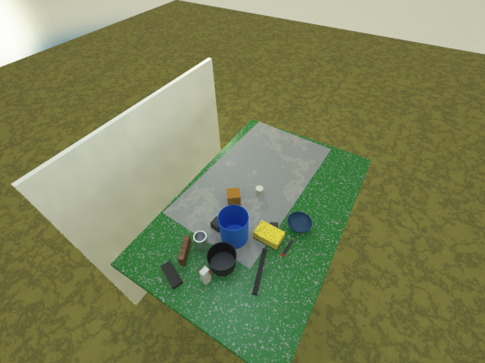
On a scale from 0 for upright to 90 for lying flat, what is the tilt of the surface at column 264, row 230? roughly 90°
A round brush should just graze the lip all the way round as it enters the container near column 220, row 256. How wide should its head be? roughly 89 mm
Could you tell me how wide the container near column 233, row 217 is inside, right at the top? roughly 95 mm
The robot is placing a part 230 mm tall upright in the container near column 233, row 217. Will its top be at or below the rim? no
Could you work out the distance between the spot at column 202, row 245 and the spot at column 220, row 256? roughly 72 mm
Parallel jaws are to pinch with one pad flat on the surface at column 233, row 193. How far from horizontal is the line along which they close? roughly 90°
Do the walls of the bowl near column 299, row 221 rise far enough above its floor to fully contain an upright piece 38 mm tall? no
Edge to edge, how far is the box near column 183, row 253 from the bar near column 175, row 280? roughly 18 mm
